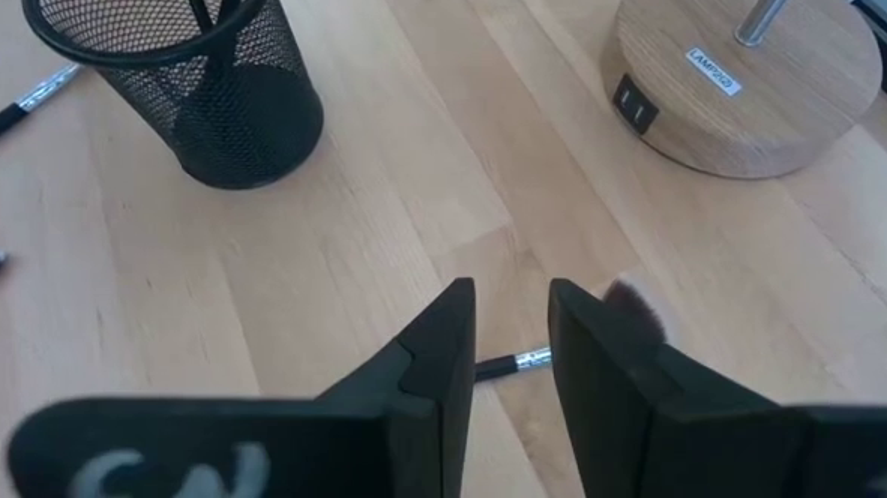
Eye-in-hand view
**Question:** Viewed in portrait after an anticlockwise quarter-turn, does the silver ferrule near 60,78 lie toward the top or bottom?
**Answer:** bottom

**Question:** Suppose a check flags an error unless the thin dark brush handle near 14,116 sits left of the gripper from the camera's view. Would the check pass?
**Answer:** yes

